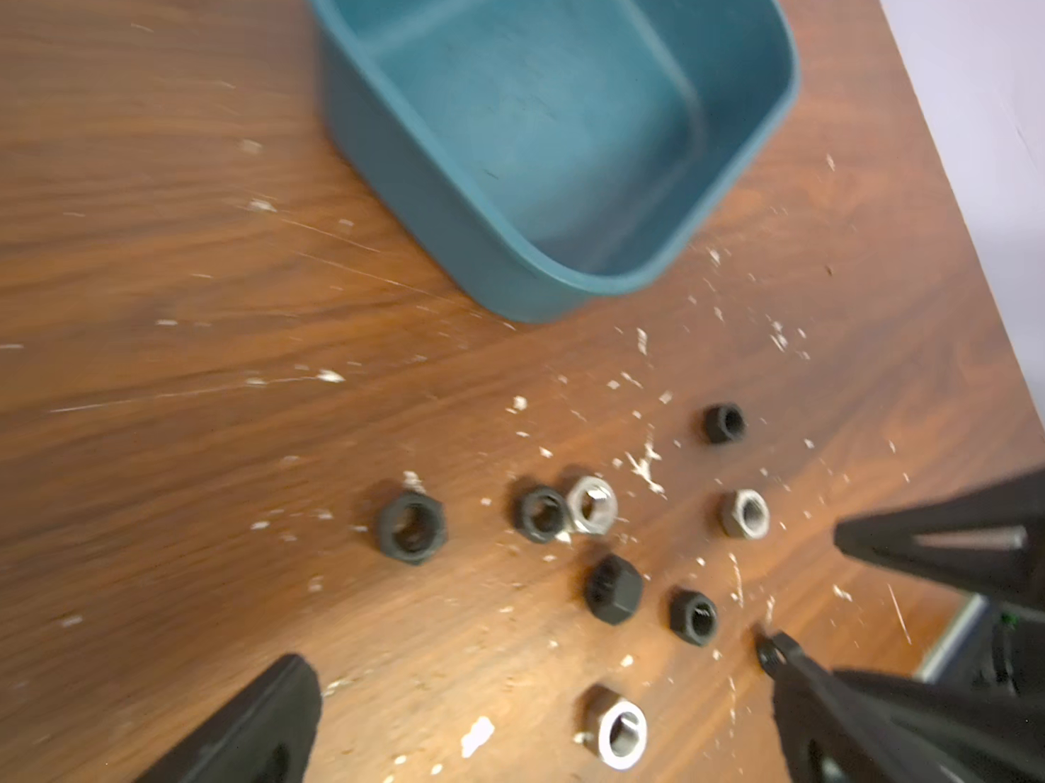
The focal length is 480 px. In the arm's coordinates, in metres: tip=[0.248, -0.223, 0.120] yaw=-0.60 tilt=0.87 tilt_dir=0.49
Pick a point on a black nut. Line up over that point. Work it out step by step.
Black nut: at (413, 533)
Going straight down, the gripper lands at: (412, 609)
Offset right in the picture ~ -0.003 m
Offset up in the picture ~ 0.025 m
Picture right, in the arm's axes = (cos(yaw), sin(yaw)) = (cos(-0.60), sin(-0.60)) = (0.825, -0.565)
Picture up, in the arm's axes = (-sin(yaw), cos(yaw)) = (0.565, 0.825)
Move = offset right * picture right + offset up * picture up = -0.003 * (0.825, -0.565) + 0.025 * (0.565, 0.825) = (0.012, 0.022) m
Goal = tip + move = (0.248, -0.223) + (0.012, 0.022) = (0.260, -0.201) m
Distance to move = sqrt(0.012**2 + 0.022**2) = 0.025 m
Lined up to begin with (within 0.02 m)? 0.025 >= 0.02, so no
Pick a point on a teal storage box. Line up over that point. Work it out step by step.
Teal storage box: at (560, 85)
Going straight down, the gripper lands at: (412, 609)
Offset right in the picture ~ 0.061 m
Offset up in the picture ~ 0.250 m
Picture right, in the arm's axes = (cos(yaw), sin(yaw)) = (cos(-0.60), sin(-0.60)) = (0.825, -0.565)
Picture up, in the arm's axes = (-sin(yaw), cos(yaw)) = (0.565, 0.825)
Move = offset right * picture right + offset up * picture up = 0.061 * (0.825, -0.565) + 0.250 * (0.565, 0.825) = (0.192, 0.172) m
Goal = tip + move = (0.248, -0.223) + (0.192, 0.172) = (0.440, -0.051) m
Distance to move = sqrt(0.192**2 + 0.172**2) = 0.258 m
Lined up to begin with (within 0.02 m)? 0.258 >= 0.02, so no
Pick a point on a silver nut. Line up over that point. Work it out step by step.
Silver nut: at (592, 504)
Going straight down, the gripper lands at: (412, 609)
Offset right in the picture ~ 0.080 m
Offset up in the picture ~ 0.038 m
Picture right, in the arm's axes = (cos(yaw), sin(yaw)) = (cos(-0.60), sin(-0.60)) = (0.825, -0.565)
Picture up, in the arm's axes = (-sin(yaw), cos(yaw)) = (0.565, 0.825)
Move = offset right * picture right + offset up * picture up = 0.080 * (0.825, -0.565) + 0.038 * (0.565, 0.825) = (0.087, -0.014) m
Goal = tip + move = (0.248, -0.223) + (0.087, -0.014) = (0.335, -0.237) m
Distance to move = sqrt(0.087**2 + (-0.014)**2) = 0.088 m
Lined up to begin with (within 0.02 m)? 0.088 >= 0.02, so no
